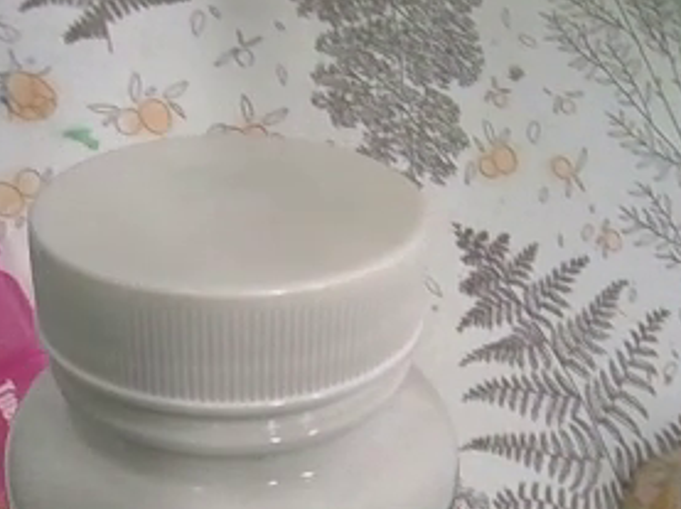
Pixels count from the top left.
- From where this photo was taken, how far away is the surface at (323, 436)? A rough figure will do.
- Around 9 centimetres
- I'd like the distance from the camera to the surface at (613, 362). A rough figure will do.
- Around 37 centimetres
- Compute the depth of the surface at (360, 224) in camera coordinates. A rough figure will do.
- Around 9 centimetres
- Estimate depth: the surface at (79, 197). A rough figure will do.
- Around 9 centimetres
